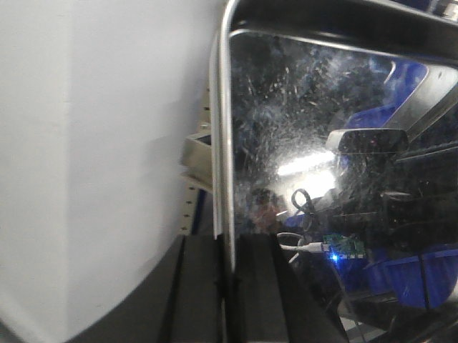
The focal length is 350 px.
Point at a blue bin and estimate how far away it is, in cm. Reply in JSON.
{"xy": [404, 271], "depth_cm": 21.9}
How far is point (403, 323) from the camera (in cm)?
20.7
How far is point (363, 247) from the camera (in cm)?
19.4
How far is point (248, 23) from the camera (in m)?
0.17
